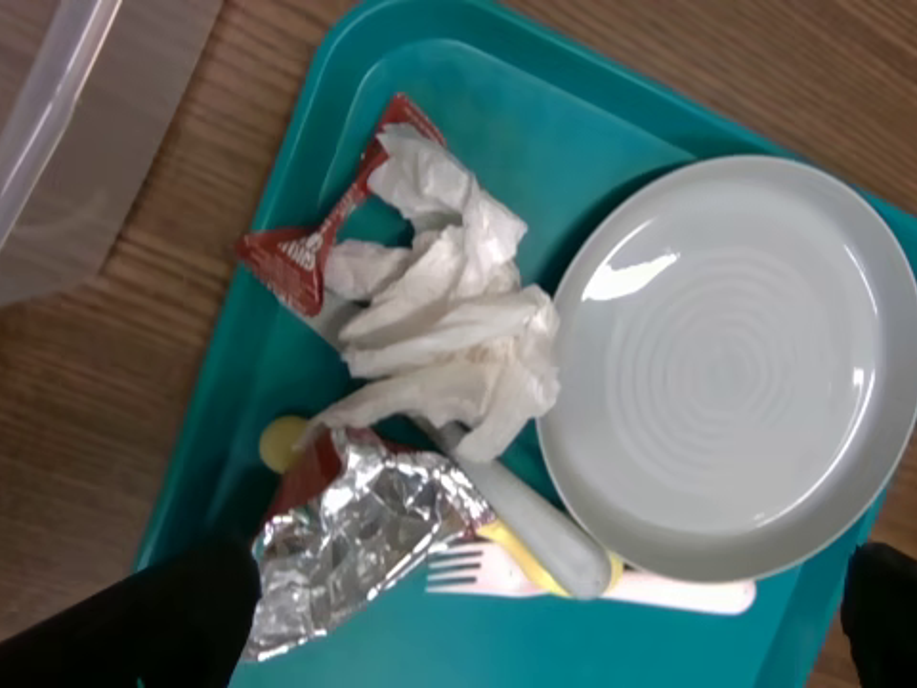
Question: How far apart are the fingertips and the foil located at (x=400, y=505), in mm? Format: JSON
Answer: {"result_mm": 135}

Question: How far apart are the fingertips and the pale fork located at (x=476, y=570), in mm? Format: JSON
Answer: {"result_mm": 182}

